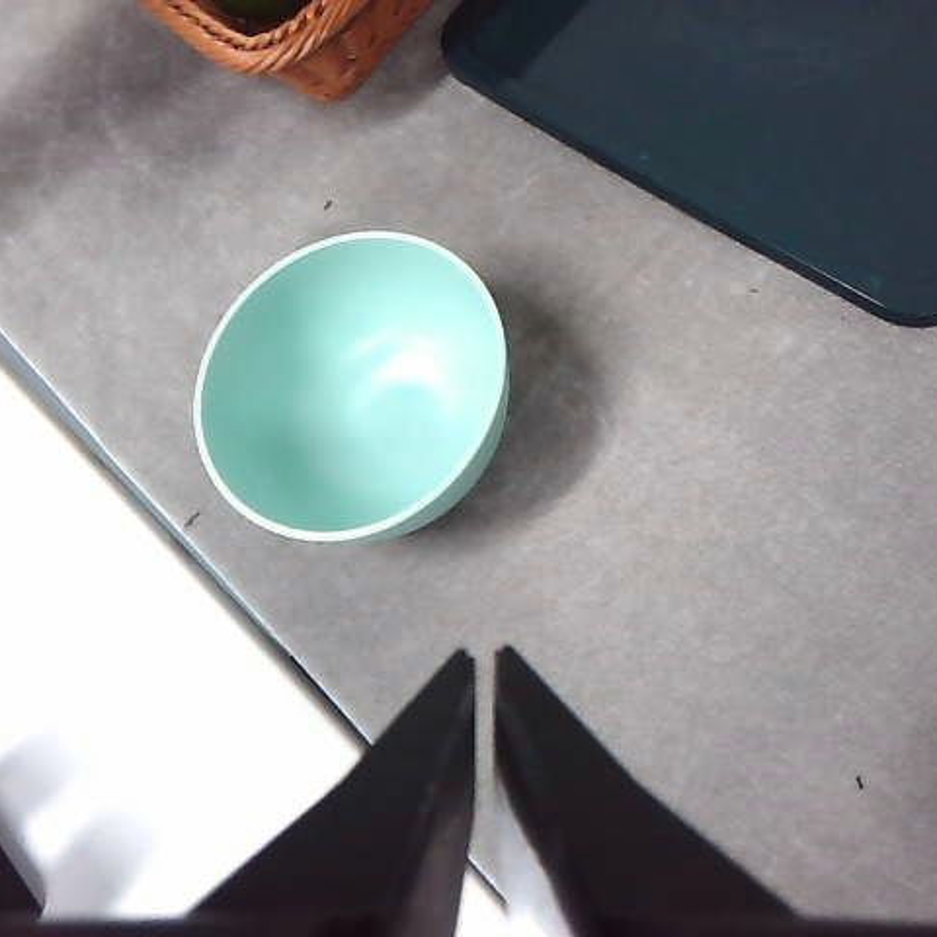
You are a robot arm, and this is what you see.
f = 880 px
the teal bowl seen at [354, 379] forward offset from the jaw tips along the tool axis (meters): 0.256
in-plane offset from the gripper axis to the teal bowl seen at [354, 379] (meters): 0.054 left, 0.028 down
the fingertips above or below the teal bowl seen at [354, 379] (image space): below
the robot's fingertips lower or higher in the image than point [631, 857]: higher
